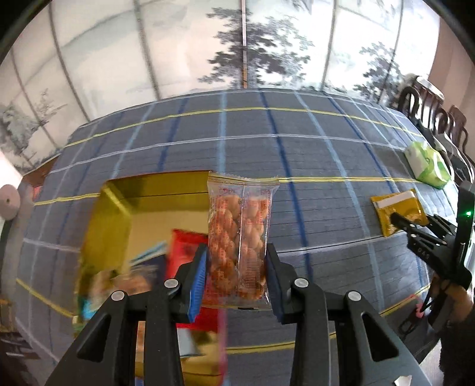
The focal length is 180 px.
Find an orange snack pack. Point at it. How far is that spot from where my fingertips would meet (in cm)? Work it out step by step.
Where the fingertips would meet: pixel (236, 249), depth ~ 13.1 cm
Orange snack pack: pixel (240, 202), depth ~ 10.9 cm
Forward = object depth - fingertip depth = 10.9 - 13.1 = -2.2 cm
Right of the fingertips ~ 0.2 cm
Down from the fingertips ~ -3.4 cm
Distance = sqrt(forward**2 + right**2 + down**2) = sqrt((-2.2)**2 + 0.2**2 + (-3.4)**2) = 4.1 cm
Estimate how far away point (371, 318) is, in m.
0.045
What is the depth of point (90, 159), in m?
0.324
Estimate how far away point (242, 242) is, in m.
0.103
